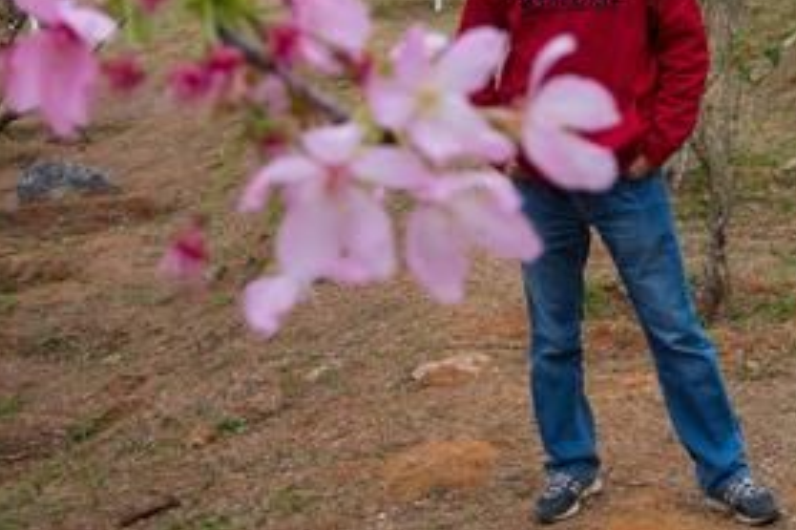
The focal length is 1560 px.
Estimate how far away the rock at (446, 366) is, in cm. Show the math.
Opposite edges: (411, 379), (489, 359)
True span ≈ 34.1 cm
Span in pixels = sqrt((489 - 411)^2 + (379 - 359)^2) = 81 px
Distance from the camera = focal length * true span / span in pixels = 1560 * 34.1 / 81 = 656.7 cm
